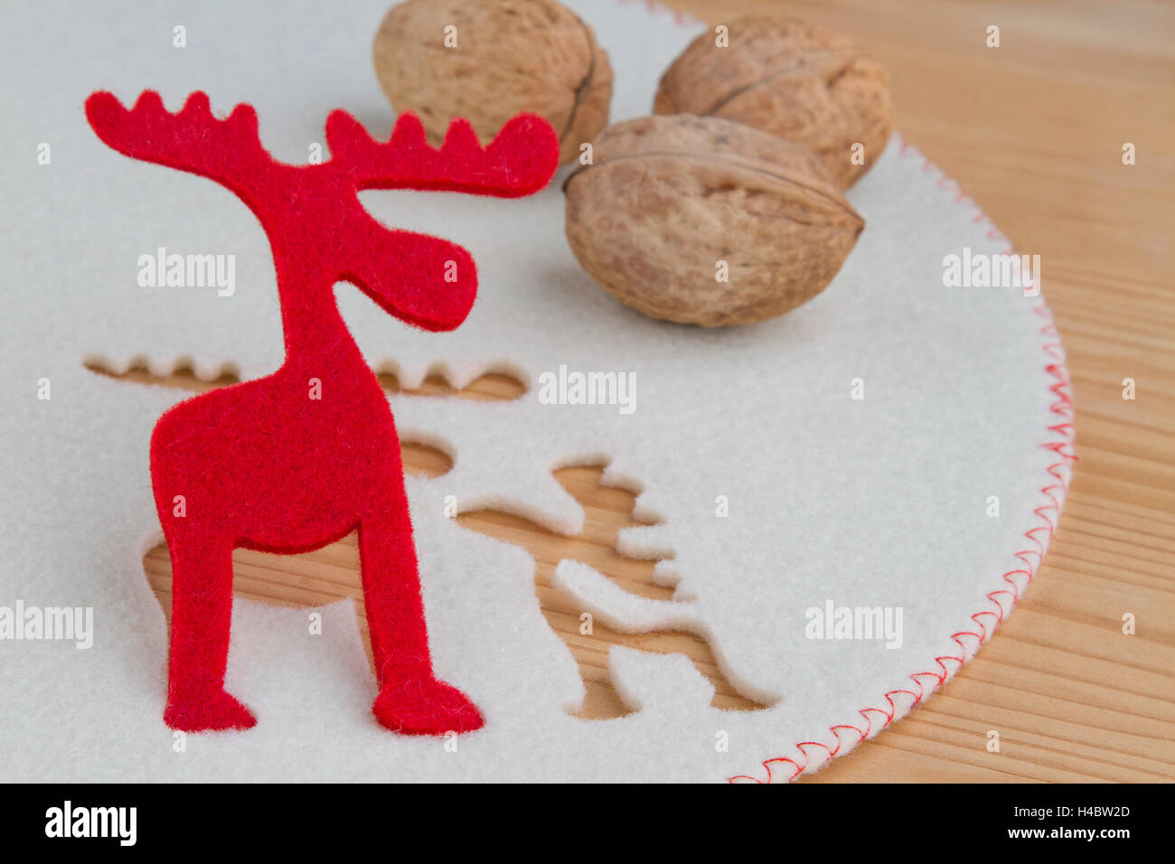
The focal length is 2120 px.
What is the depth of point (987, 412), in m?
0.351
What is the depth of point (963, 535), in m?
0.322
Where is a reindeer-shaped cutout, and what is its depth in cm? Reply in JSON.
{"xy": [321, 387], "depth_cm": 27.8}
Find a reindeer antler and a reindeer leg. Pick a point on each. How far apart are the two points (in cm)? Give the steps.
Reindeer antler: at (454, 156), depth: about 28.0 cm
Reindeer leg: at (404, 632), depth: about 27.9 cm
Difference across the image: about 6.3 cm
Depth difference = 28.0 - 27.9 = 0.1 cm
Distance = sqrt(difference across the image^2 + depth difference^2) = sqrt(6.3^2 + 0.1^2) = 6.3 cm
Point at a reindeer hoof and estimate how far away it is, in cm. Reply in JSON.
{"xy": [426, 708], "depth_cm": 27.9}
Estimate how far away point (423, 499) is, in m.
0.317
